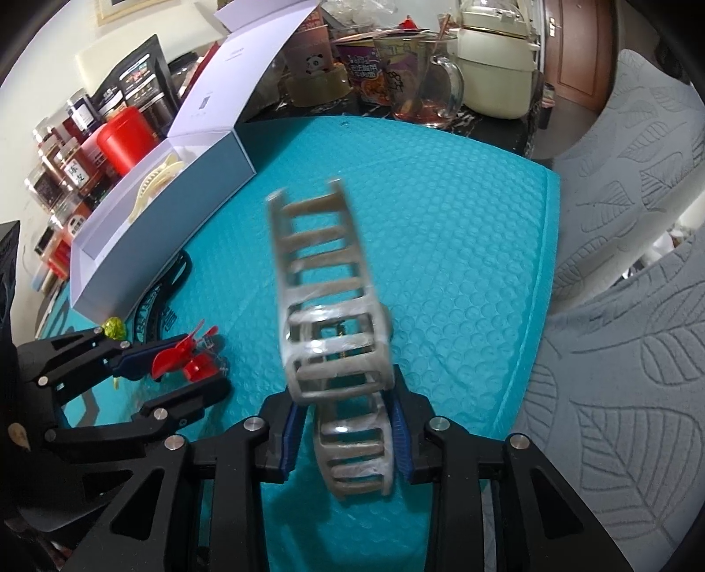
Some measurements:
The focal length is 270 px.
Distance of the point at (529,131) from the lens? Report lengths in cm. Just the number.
22.6
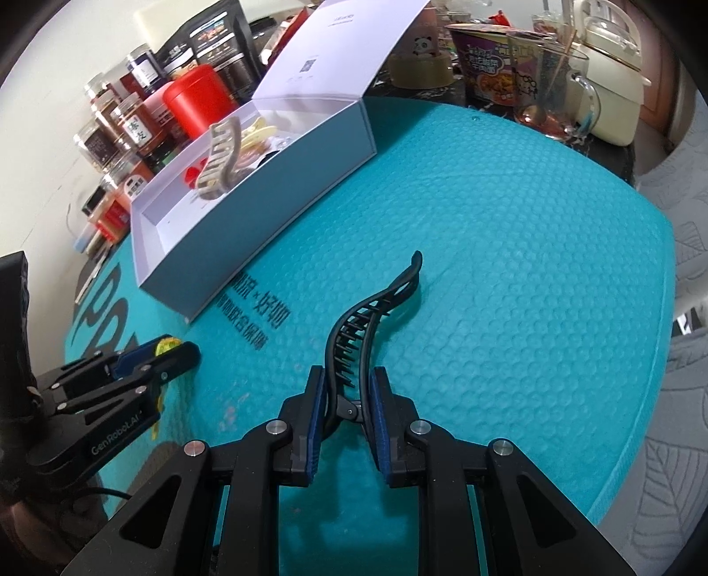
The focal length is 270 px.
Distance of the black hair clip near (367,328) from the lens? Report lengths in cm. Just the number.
12.7
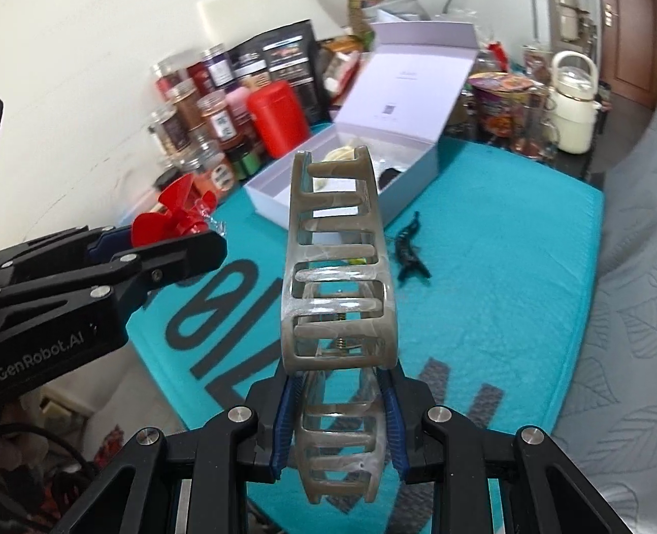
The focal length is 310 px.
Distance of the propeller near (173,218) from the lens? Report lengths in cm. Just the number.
13.5
